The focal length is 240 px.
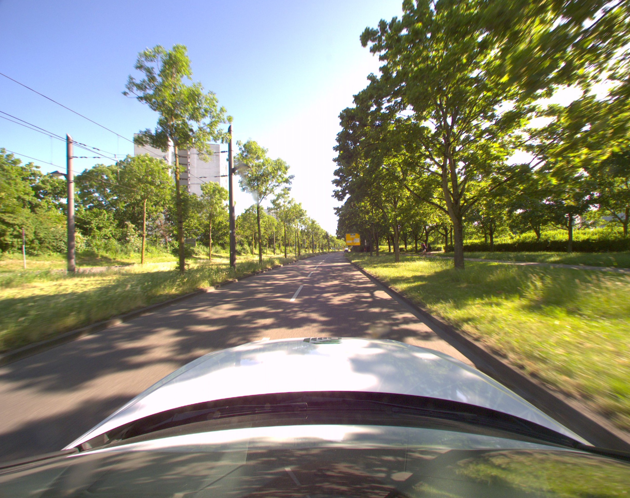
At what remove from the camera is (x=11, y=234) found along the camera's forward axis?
19.9 meters

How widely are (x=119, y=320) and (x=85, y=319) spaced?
1.74 feet

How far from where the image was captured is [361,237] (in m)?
61.8

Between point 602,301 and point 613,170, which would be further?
point 613,170

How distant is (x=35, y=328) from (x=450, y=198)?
44.1 feet

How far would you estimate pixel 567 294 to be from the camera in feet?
17.0

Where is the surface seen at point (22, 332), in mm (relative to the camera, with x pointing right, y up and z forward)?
(-4608, -1294, 3659)

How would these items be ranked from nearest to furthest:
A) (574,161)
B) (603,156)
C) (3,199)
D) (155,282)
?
1. (603,156)
2. (574,161)
3. (155,282)
4. (3,199)

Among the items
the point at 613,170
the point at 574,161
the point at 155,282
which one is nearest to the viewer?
the point at 574,161

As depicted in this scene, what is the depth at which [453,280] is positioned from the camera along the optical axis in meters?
8.89

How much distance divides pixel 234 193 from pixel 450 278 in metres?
11.6

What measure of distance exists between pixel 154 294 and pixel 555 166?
1103 cm

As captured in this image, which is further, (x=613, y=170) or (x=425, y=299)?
(x=613, y=170)

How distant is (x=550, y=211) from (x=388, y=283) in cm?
2556

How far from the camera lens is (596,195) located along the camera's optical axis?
1971cm

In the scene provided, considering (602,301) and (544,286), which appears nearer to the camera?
(602,301)

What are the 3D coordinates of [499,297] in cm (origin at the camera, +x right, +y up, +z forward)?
(455, -124, 595)

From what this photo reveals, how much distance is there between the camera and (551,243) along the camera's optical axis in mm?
28703

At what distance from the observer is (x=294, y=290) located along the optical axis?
8.77 m

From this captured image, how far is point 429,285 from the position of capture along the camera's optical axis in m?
7.94

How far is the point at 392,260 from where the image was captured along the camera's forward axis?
22786 millimetres

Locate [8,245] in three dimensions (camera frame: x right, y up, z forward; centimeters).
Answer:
(-2693, 15, 2041)

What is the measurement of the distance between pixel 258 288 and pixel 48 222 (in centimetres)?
2961
